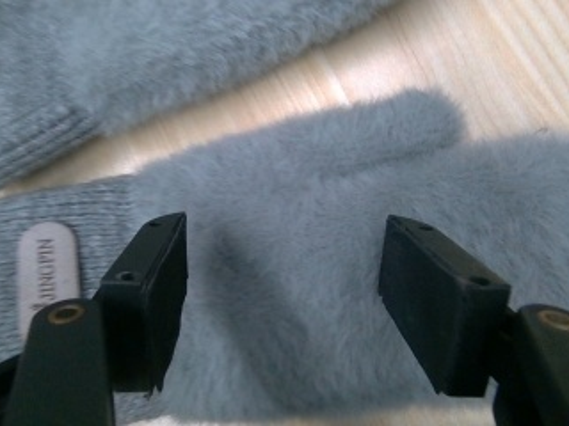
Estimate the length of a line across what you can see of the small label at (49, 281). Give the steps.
Real span ≈ 1.8 cm
Edges: (16, 281), (79, 281)
Span in pixels = 79 − 16 = 63 px
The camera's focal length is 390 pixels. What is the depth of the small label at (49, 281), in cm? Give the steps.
Distance = focal length × real span / span in pixels = 390 × 1.8 / 63 = 11.1 cm
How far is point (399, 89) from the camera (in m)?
0.14
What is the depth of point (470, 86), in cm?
13.9
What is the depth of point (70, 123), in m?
0.13
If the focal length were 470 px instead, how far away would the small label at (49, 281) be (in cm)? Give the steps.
Distance = focal length × real span / span in pixels = 470 × 1.8 / 63 = 13.4 cm
